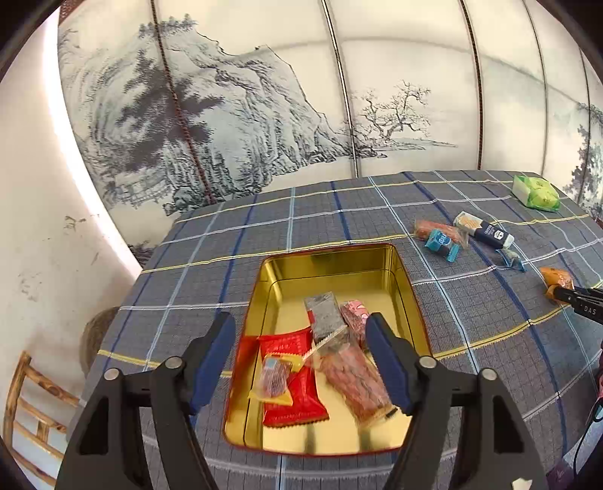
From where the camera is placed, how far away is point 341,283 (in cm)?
31.8

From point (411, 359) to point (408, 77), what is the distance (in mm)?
784

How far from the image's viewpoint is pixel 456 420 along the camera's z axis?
14.1cm

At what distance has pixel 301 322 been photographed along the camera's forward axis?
0.28m

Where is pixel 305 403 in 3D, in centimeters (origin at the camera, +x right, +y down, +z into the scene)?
(0.5, 13.7, 18.5)

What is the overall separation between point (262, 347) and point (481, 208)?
1.683 feet

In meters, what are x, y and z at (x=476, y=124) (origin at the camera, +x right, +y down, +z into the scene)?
(0.629, -0.470, 0.541)

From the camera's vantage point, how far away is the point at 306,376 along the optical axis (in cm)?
20.5

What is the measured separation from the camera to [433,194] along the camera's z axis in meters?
0.46

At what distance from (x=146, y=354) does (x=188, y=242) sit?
0.30m

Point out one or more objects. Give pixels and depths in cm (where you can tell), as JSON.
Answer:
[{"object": "blurred pink packet", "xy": [354, 377], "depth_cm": 18.9}, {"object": "gold-lined red toffee tin", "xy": [332, 251], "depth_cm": 30.6}, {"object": "red packet", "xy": [298, 400], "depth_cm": 18.6}, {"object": "small clear packet", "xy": [275, 377]}, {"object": "grey packet", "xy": [324, 317], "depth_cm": 24.6}, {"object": "wooden chair", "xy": [26, 407]}]

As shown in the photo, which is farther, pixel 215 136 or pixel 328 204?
pixel 215 136

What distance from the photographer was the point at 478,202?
0.41m

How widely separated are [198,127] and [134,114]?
25.4 cm

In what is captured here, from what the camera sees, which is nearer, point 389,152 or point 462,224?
point 462,224

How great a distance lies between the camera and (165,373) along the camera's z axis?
0.06 m

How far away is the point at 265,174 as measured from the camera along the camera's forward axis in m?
0.72

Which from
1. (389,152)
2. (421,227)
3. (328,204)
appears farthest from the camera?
(389,152)
